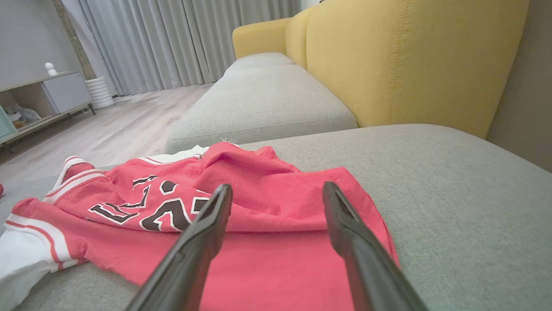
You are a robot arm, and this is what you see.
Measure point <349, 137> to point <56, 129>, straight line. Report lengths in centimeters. 304.3
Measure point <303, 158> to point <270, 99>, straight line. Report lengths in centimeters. 42.6
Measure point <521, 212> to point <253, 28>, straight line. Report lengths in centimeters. 285.7
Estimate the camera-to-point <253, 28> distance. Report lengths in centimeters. 260.4
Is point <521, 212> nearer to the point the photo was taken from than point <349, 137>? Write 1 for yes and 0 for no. 1
